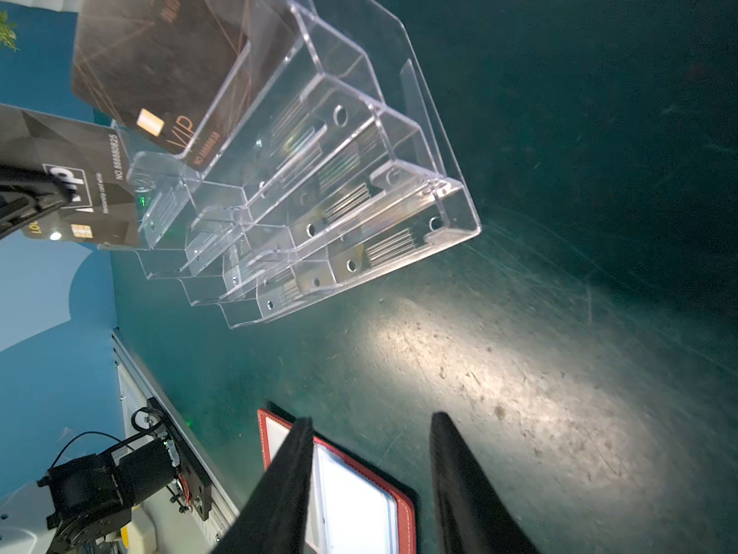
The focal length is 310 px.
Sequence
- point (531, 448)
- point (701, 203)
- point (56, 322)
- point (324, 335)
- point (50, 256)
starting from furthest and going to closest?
1. point (56, 322)
2. point (50, 256)
3. point (324, 335)
4. point (531, 448)
5. point (701, 203)

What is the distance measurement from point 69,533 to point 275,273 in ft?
1.273

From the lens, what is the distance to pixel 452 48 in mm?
134

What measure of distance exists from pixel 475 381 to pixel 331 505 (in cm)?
16.0

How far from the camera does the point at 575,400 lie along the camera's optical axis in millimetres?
131

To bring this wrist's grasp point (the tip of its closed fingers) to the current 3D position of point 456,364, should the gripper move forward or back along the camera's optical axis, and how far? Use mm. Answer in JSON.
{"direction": "forward", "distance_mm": 64}

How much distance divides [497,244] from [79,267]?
2.332ft

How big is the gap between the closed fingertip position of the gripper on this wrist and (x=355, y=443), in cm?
13.7

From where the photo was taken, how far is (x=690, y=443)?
112 millimetres

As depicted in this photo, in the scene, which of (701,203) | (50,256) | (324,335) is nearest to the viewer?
(701,203)

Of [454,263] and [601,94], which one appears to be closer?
[601,94]

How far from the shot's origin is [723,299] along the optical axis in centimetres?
10.1

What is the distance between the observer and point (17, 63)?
0.397 meters

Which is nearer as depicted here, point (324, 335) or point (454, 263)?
point (454, 263)

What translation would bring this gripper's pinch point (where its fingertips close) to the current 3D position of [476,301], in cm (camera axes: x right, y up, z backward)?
(5.3, 3.7, -5.2)

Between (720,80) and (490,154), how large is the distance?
6.5 centimetres

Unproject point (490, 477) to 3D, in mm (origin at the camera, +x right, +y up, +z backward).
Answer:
(60, -93, -161)

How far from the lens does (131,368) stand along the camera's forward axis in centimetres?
57.6

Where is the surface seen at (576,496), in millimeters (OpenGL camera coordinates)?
(88, -86, -138)

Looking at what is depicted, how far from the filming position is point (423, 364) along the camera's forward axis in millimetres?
173

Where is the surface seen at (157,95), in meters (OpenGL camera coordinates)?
(-0.085, 0.068, -0.119)

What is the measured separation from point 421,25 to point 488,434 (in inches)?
7.24

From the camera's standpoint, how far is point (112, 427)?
67.4cm

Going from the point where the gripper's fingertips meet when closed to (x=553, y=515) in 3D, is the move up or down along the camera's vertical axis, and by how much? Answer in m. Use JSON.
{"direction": "down", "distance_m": 0.052}

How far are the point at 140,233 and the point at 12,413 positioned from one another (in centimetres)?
64.3

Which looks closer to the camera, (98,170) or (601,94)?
(601,94)

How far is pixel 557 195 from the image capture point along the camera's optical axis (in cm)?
12.2
